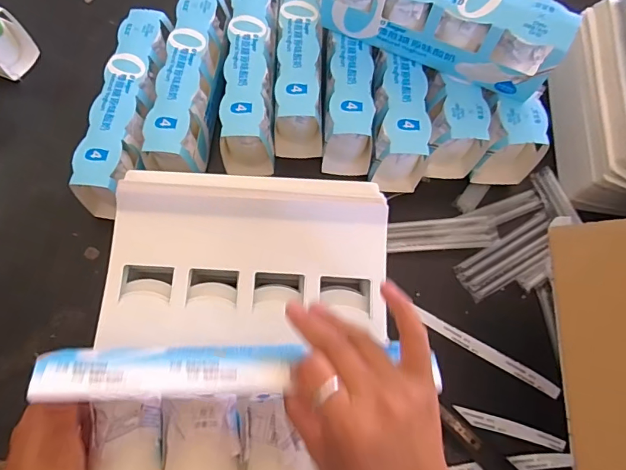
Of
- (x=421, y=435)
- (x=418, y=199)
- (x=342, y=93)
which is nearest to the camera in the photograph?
(x=421, y=435)

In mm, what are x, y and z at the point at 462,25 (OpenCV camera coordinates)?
(160, -226, 478)

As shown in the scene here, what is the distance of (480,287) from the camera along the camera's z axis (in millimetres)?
560

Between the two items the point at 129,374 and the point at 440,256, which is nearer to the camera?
the point at 129,374

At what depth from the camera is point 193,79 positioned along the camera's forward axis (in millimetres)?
528

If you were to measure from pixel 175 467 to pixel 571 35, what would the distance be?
53.2 centimetres

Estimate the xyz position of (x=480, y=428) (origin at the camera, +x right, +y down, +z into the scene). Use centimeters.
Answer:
(17.6, 20.5, 50.4)

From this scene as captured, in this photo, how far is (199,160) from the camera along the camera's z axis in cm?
54.9

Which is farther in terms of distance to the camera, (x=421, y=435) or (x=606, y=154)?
(x=606, y=154)

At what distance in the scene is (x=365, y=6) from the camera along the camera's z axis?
506 mm

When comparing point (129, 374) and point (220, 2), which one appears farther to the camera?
point (220, 2)

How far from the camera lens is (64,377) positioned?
0.922 feet

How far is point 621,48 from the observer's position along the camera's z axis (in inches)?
22.59

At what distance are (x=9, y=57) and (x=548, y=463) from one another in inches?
33.54

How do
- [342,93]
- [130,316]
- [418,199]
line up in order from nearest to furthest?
[130,316] → [342,93] → [418,199]

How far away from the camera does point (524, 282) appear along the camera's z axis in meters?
0.56

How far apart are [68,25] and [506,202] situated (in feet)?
2.34

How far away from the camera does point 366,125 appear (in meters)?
0.53

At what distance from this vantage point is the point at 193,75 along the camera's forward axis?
1.739ft

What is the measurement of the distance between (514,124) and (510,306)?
0.698 feet

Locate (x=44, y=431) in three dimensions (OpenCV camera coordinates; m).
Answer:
(-0.182, 0.133, 0.295)

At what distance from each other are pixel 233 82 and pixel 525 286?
431mm

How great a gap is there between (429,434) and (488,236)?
0.35 m
